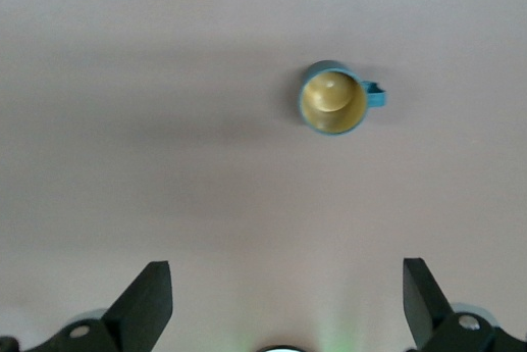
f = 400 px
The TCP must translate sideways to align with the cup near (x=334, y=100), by 0.044 metres to the right.
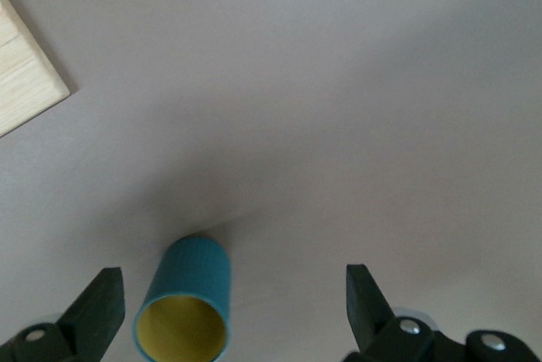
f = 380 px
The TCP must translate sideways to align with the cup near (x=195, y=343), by 0.043 metres to the left.
